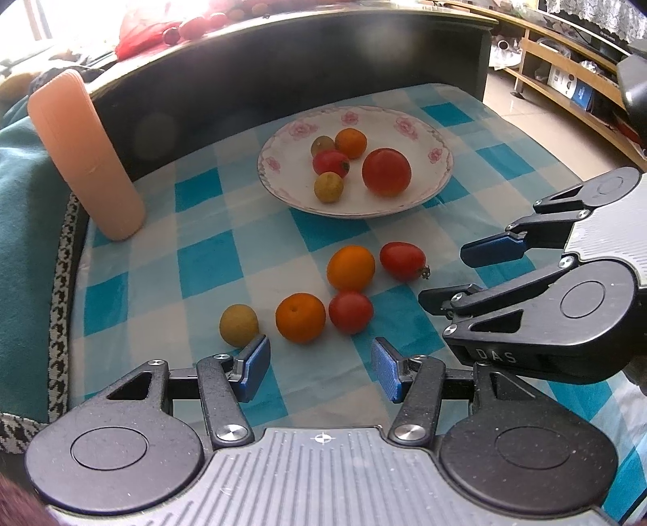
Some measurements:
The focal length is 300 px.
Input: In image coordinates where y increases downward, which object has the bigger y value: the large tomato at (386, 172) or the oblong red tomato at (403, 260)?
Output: the oblong red tomato
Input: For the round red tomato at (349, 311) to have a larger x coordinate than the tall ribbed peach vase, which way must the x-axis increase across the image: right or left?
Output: right
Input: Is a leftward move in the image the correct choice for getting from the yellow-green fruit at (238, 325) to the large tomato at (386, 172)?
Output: no
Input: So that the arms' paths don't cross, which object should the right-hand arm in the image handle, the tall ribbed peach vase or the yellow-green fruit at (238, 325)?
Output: the yellow-green fruit
